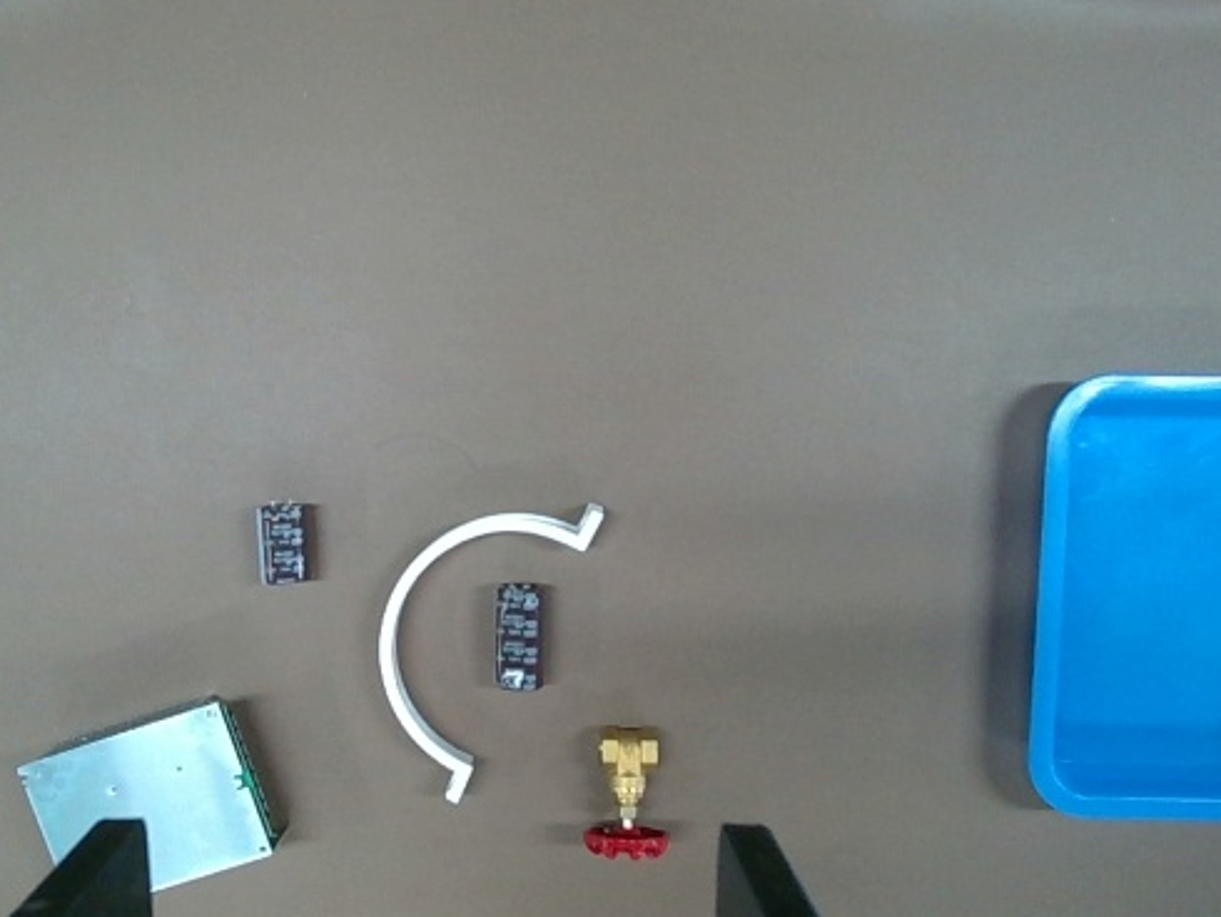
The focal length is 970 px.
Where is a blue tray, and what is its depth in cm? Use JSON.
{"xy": [1159, 639], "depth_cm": 59.1}
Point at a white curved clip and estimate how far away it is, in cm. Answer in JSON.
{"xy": [576, 536], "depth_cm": 57.1}
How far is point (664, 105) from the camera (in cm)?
57.5
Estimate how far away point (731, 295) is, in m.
0.583
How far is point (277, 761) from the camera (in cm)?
60.9
